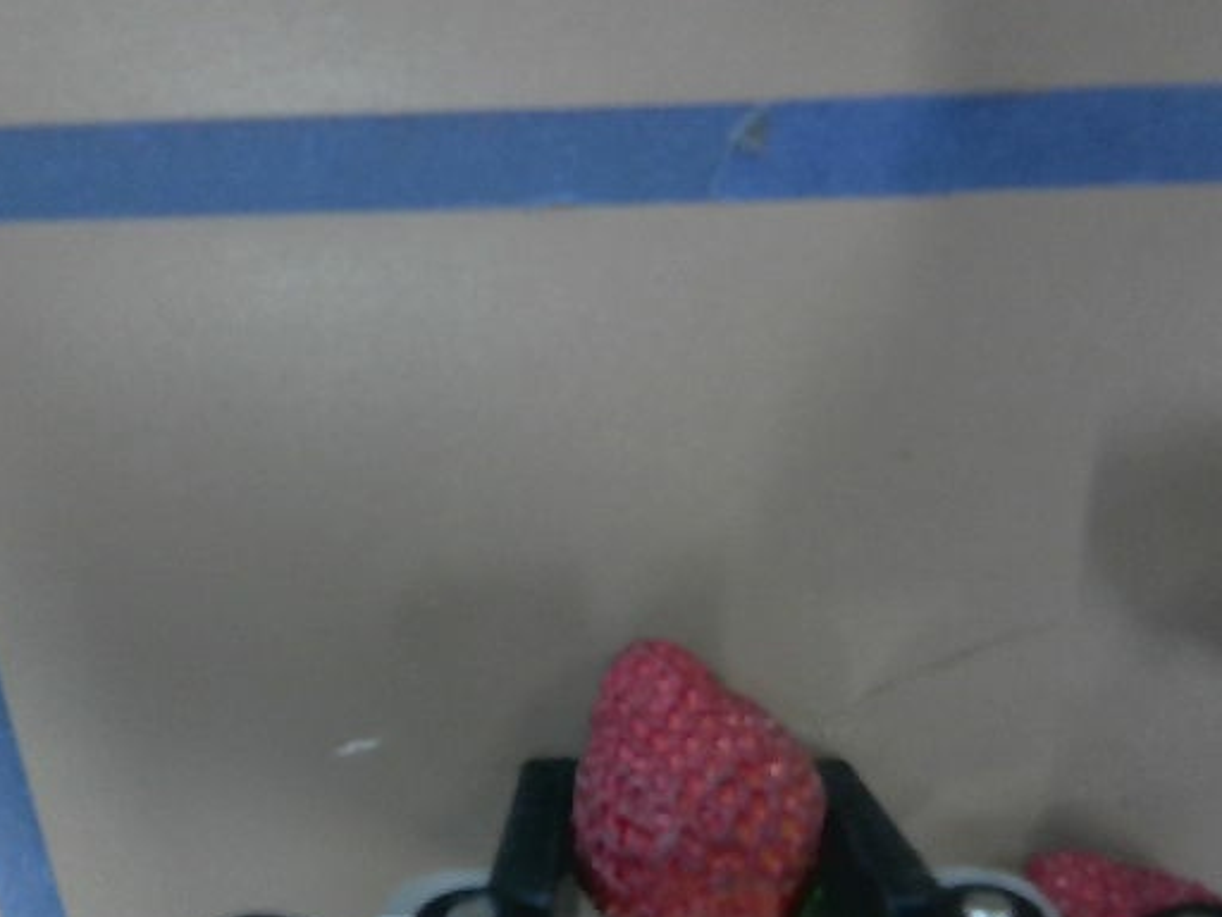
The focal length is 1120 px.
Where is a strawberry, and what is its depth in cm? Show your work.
Pixel: (700, 803)
Opposite edges: (576, 788), (819, 830)
Size in pixels = √((819 - 576)² + (830 - 788)²) = 247 px
Real size ≈ 2.8 cm
Distance = focal length · real size / size in pixels = 1120 · 2.8 / 247 = 12.7 cm
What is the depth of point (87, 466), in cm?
13.2
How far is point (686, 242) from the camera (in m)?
0.121
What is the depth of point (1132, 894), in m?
0.142
